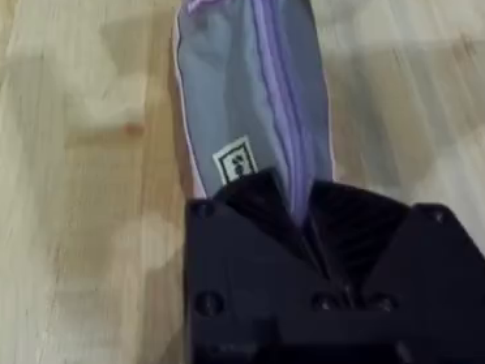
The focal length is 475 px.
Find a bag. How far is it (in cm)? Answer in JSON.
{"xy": [253, 86], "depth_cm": 20.4}
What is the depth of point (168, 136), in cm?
28.9
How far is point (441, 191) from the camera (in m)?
0.294
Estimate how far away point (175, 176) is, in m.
0.276
